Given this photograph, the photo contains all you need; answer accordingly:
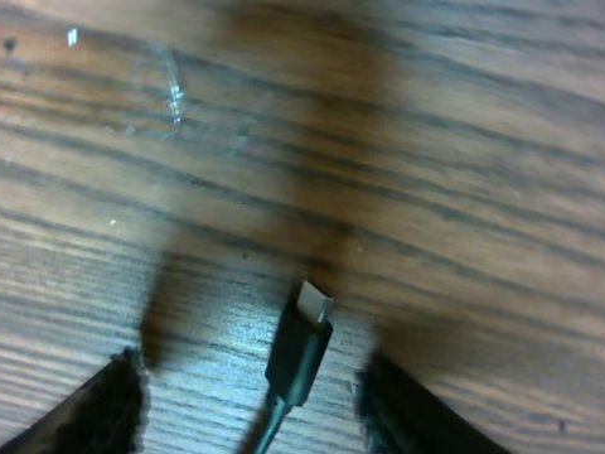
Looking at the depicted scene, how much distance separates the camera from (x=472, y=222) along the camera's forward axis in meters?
0.085

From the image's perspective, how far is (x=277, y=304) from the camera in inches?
3.64

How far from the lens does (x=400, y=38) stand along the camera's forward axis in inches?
2.86

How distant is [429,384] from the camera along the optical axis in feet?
0.327

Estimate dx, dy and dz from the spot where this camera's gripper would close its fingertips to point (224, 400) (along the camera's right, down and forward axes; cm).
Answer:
(-1.1, 1.0, 0.8)

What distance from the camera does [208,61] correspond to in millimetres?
74

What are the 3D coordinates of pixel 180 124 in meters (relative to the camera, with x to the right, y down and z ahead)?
(-0.024, -0.020, 0.078)

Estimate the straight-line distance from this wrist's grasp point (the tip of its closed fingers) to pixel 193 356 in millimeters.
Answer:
18

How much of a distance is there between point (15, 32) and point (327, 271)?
3.04 inches

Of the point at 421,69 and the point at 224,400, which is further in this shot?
the point at 224,400

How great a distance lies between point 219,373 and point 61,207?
0.177 feet

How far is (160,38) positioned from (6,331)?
82 mm

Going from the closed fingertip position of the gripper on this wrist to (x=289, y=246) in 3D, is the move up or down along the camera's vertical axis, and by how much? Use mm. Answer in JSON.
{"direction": "up", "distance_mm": 30}

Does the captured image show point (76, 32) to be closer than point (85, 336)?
Yes

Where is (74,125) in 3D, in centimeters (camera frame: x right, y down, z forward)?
(-4.6, -2.0, 7.8)

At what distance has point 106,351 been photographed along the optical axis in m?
0.098

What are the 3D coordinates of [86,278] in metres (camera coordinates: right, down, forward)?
(-0.050, 0.012, 0.091)

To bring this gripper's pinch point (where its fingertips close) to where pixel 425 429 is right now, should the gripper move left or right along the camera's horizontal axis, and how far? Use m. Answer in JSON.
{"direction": "right", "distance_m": 0.030}

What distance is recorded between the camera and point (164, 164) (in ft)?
0.265

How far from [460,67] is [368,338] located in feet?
0.193

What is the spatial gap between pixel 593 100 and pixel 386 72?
0.036 meters

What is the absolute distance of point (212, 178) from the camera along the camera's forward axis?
82mm

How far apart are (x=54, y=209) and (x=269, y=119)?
0.051 metres

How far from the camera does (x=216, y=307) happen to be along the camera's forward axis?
0.304 feet

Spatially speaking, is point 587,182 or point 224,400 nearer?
point 587,182
